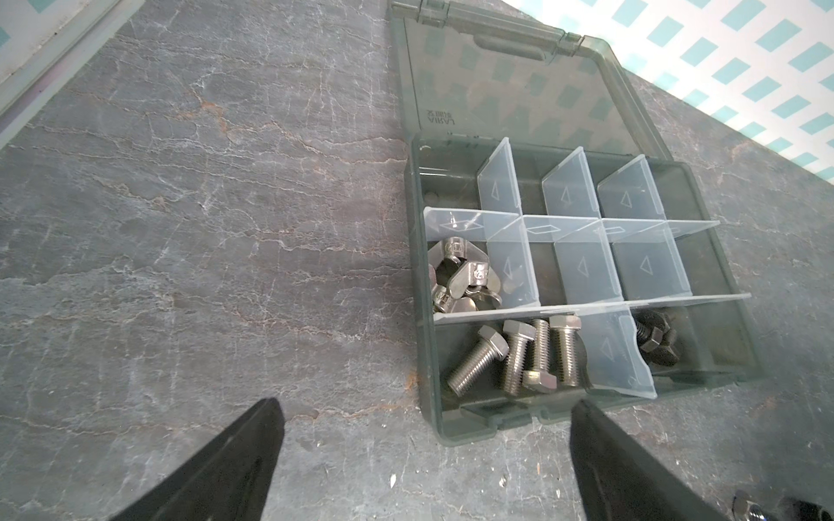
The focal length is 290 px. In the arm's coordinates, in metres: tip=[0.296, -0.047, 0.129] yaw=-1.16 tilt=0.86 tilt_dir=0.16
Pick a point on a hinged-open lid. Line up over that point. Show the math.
Hinged-open lid: at (496, 74)
Where the gripper would land: (371, 392)
Error right in the image: about 0.123 m
Error up in the image: about 0.307 m
Image right, in the arm's axes = (cos(yaw), sin(yaw)) = (cos(-1.16), sin(-1.16)) = (0.399, -0.917)
Image up, in the arm's axes = (-sin(yaw), cos(yaw)) = (0.917, 0.399)
Move = error right * image right + error up * image up = 0.123 * (0.399, -0.917) + 0.307 * (0.917, 0.399) = (0.331, 0.010) m
Target = tip + move = (0.296, -0.047) + (0.331, 0.010) = (0.627, -0.037) m
Distance to move = sqrt(0.331^2 + 0.010^2) = 0.331 m
Already lined up (within 0.02 m)? 0.331 >= 0.02, so no
